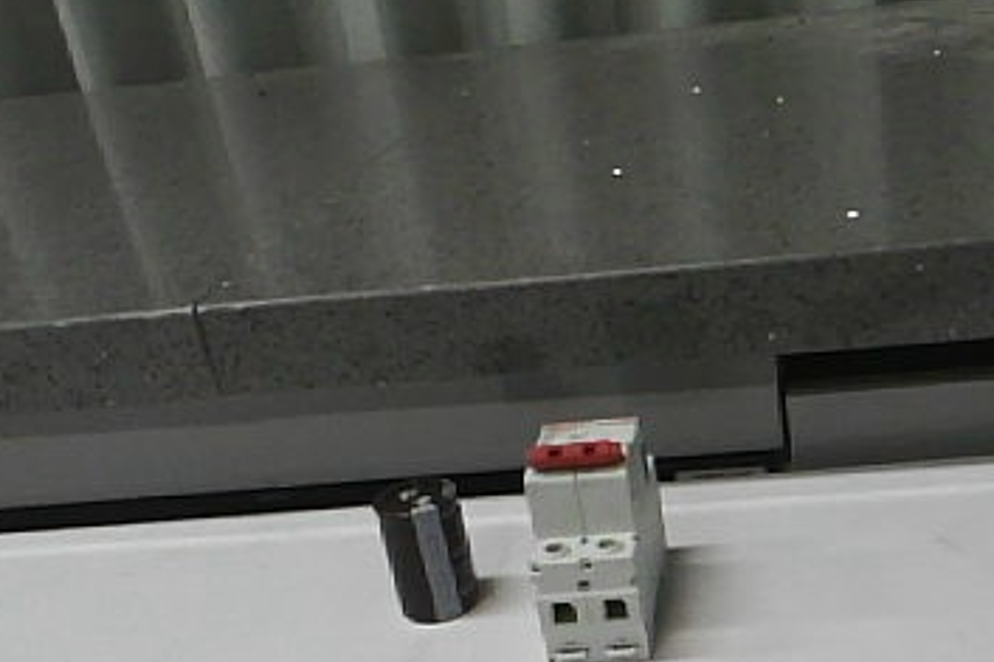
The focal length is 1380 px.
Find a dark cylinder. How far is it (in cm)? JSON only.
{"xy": [423, 514], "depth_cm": 48.8}
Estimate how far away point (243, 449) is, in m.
0.60
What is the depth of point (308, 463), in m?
0.60
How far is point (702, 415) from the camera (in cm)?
58.2
